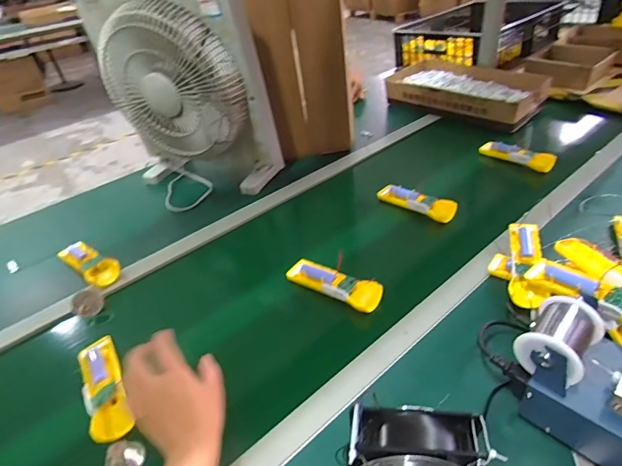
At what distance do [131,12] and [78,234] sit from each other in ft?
1.60

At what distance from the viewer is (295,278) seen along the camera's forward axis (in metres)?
0.68

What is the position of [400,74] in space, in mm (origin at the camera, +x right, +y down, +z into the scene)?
(285, -502, 1266)

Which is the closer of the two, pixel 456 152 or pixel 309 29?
pixel 309 29

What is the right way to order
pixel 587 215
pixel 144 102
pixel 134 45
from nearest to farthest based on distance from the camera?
pixel 587 215
pixel 134 45
pixel 144 102

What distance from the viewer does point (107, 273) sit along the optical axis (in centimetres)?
73.4

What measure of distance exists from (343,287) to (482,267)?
23.0 cm

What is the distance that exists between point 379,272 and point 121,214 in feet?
2.32

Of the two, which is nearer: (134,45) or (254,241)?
(134,45)

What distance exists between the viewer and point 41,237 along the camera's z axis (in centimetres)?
92.6

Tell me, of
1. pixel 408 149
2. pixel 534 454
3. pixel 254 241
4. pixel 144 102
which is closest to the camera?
pixel 534 454

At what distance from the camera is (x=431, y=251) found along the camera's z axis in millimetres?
1200

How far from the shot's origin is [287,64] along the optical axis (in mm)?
876

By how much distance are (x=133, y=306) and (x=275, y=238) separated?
37.4 cm

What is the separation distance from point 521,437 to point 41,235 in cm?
98.4

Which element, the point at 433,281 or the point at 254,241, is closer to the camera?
the point at 254,241

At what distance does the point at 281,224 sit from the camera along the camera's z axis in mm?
1017

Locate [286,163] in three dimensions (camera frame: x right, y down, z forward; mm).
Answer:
(-59, -174, 1030)

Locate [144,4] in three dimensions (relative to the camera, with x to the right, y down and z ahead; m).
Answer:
(-0.302, -0.418, 0.779)

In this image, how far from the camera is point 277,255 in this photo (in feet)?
3.53

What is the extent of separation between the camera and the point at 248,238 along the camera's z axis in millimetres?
1060

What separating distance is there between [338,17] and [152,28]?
1.139 feet

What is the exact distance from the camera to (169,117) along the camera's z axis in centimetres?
86.7
